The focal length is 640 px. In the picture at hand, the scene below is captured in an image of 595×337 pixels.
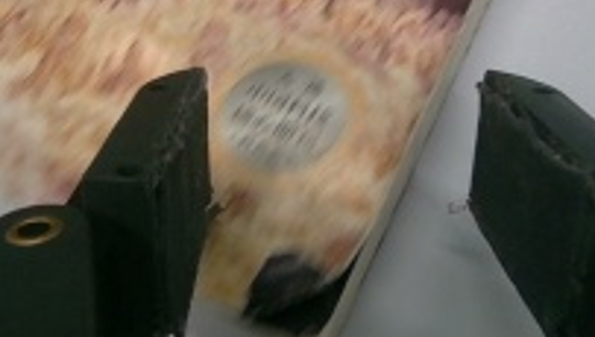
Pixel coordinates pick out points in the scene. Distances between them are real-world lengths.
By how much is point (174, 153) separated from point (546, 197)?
0.143ft

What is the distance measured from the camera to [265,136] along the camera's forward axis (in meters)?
0.114

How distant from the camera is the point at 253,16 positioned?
0.422ft

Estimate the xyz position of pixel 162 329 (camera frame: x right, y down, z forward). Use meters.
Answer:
(-0.015, 0.018, 0.074)

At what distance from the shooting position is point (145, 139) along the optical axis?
0.076 metres

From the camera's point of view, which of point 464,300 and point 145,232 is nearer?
point 145,232

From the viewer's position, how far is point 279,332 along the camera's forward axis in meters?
0.105

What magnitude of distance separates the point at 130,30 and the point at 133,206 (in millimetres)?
67

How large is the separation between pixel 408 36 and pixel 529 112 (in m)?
0.047

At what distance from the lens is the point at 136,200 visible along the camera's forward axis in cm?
6.8

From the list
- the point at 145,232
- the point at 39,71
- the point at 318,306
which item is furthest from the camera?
the point at 39,71

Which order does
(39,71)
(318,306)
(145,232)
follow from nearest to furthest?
(145,232) → (318,306) → (39,71)

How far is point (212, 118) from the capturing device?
10.9cm

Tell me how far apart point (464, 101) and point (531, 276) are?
5.2 centimetres

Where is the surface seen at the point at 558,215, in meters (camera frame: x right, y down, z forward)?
(0.030, 0.005, 0.073)

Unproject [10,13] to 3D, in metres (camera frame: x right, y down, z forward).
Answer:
(-0.062, -0.034, 0.134)

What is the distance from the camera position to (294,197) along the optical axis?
11.1cm

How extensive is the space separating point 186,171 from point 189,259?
11 millimetres

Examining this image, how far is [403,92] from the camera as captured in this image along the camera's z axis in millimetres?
118

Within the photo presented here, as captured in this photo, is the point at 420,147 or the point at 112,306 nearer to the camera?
the point at 112,306

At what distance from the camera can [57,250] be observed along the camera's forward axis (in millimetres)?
63

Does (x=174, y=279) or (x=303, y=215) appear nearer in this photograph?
(x=174, y=279)
